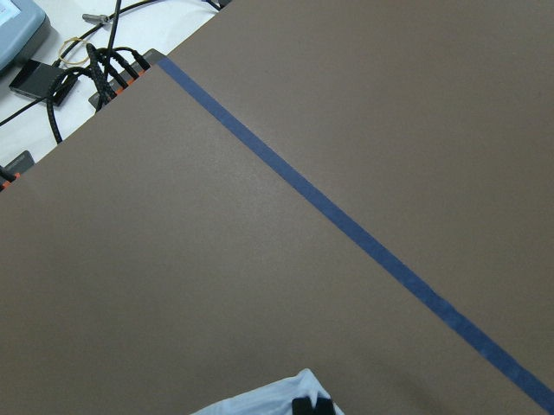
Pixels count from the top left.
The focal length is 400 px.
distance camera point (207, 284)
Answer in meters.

0.251

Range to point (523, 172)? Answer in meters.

0.249

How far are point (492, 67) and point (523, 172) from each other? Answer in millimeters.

83

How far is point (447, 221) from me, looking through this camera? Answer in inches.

9.6

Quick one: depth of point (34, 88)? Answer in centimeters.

46.5

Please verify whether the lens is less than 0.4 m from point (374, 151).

yes

